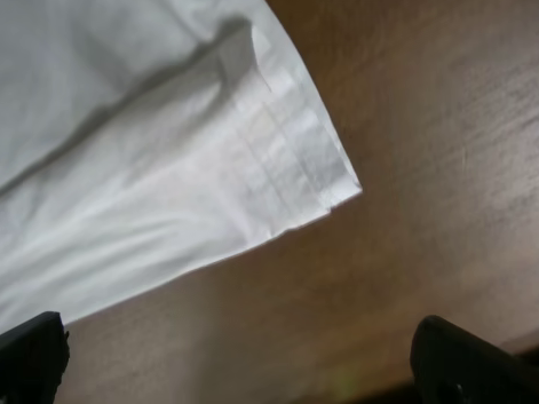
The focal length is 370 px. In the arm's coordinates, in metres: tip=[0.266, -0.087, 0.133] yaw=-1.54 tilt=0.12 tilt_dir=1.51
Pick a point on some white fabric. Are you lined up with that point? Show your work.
White fabric: pixel (213, 167)
Going straight down, the gripper lands at: (268, 159)
Offset right in the picture ≈ -0.034 m
Offset up in the picture ≈ -0.007 m
Picture right, in the arm's axes = (cos(yaw), sin(yaw)) = (cos(-1.54), sin(-1.54)) = (0.031, -1.000)
Picture up, in the arm's axes = (-sin(yaw), cos(yaw)) = (1.000, 0.031)
Move = offset right × picture right + offset up × picture up = -0.034 × (0.031, -1.000) + (-0.007) × (1.000, 0.031) = (-0.008, 0.034) m
Goal = tip + move = (0.266, -0.087) + (-0.008, 0.034) = (0.258, -0.053) m
Distance to move = √((-0.008)² + 0.034²) = 0.035 m
Lined up (within 0.02 m)? 0.035 ≥ 0.02, so no
